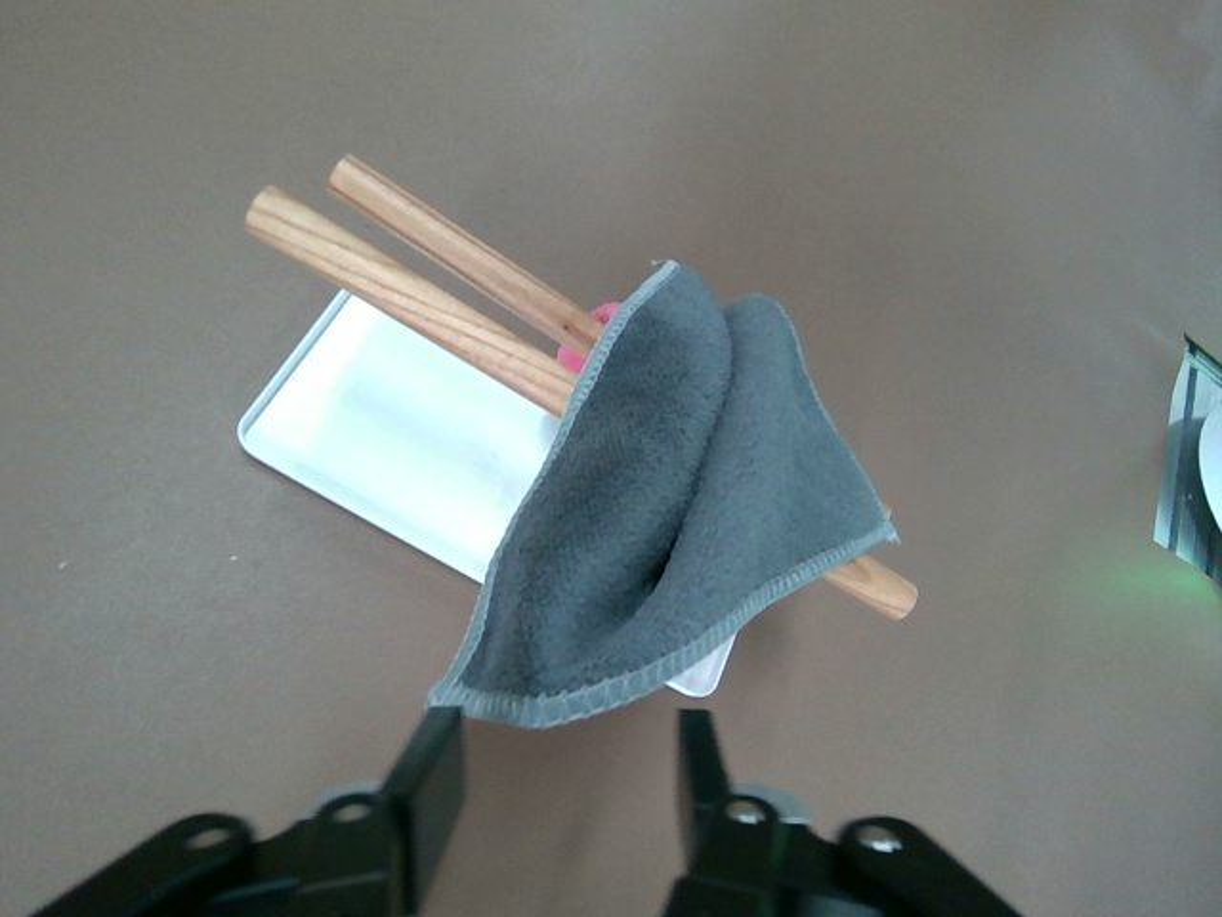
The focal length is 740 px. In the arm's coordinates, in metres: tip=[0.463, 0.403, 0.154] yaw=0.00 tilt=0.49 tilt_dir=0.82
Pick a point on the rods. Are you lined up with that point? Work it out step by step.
Rods: pixel (394, 281)
Where the gripper would land: (465, 709)
Gap right in the picture ≈ -0.044 m
Gap up in the picture ≈ 0.124 m
Picture right, in the arm's axes = (cos(yaw), sin(yaw)) = (cos(0.00), sin(0.00)) = (1.000, 0.000)
Picture up, in the arm's axes = (-sin(yaw), cos(yaw)) = (0.000, 1.000)
Move = gap right · picture right + gap up · picture up = -0.044 · (1.000, 0.000) + 0.124 · (0.000, 1.000) = (-0.044, 0.124) m
Target = tip + move = (0.463, 0.403) + (-0.044, 0.124) = (0.419, 0.527) m
Distance to move = √((-0.044)² + 0.124²) = 0.132 m
Lined up (within 0.02 m)? 0.132 ≥ 0.02, so no
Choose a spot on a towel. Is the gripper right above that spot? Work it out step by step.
Towel: pixel (667, 497)
Where the gripper would land: (465, 709)
Gap right in the picture ≈ 0.028 m
Gap up in the picture ≈ 0.060 m
Picture right, in the arm's axes = (cos(yaw), sin(yaw)) = (cos(0.00), sin(0.00)) = (1.000, 0.000)
Picture up, in the arm's axes = (-sin(yaw), cos(yaw)) = (0.000, 1.000)
Move = gap right · picture right + gap up · picture up = 0.028 · (1.000, 0.000) + 0.060 · (0.000, 1.000) = (0.028, 0.060) m
Target = tip + move = (0.463, 0.403) + (0.028, 0.060) = (0.491, 0.463) m
Distance to move = √(0.028² + 0.060²) = 0.066 m
Lined up (within 0.02 m)? 0.066 ≥ 0.02, so no
